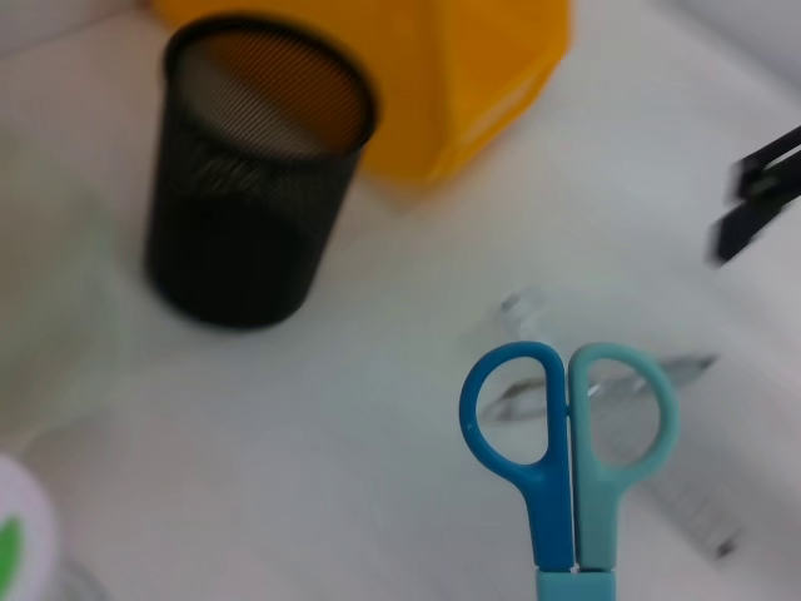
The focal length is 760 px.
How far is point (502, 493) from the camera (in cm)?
33.7
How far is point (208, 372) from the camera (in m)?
0.327
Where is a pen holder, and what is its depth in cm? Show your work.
Pixel: (257, 180)
Edges: (157, 164), (349, 182)
Span in the image = sqrt((349 - 157)^2 + (182 - 164)^2) = 193 px
Actual span ≈ 7.5 cm
Distance = focal length * actual span / span in the image = 760 * 7.5 / 193 = 29.5 cm
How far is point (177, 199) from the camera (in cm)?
30.1
